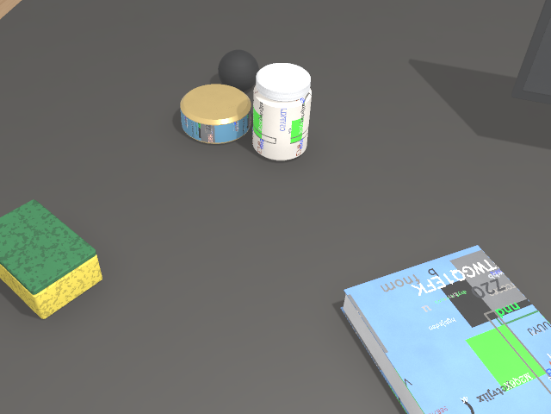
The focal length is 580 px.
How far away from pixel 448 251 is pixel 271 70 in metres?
0.268

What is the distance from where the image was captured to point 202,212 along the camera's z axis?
0.612 meters

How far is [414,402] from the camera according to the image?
0.443 meters

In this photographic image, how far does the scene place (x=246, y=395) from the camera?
1.519 ft

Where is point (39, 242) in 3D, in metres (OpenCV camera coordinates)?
(-0.209, 0.032, 0.517)

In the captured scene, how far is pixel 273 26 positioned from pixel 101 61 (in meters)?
0.275

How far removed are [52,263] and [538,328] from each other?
0.415 meters

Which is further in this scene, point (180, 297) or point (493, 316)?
point (180, 297)

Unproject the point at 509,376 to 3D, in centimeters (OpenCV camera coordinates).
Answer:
(18.2, 13.2, 45.5)

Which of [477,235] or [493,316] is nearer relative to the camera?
[493,316]

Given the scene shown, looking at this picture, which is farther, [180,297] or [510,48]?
[510,48]

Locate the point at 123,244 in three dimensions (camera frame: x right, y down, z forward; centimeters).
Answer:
(-14.9, 3.7, 57.4)

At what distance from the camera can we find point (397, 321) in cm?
48.9

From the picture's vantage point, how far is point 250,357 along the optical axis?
0.488m

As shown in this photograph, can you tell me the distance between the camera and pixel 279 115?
2.064 ft

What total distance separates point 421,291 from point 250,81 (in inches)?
14.73

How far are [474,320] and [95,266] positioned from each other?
1.092 feet

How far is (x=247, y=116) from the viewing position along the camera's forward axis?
69.6 cm

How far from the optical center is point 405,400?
0.456 m

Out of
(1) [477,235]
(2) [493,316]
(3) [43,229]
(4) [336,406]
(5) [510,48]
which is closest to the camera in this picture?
(4) [336,406]

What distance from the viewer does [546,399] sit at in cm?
44.2

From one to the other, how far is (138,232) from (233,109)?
0.644 ft

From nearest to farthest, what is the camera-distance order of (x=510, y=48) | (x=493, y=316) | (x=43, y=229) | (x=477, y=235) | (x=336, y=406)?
(x=336, y=406), (x=493, y=316), (x=43, y=229), (x=477, y=235), (x=510, y=48)
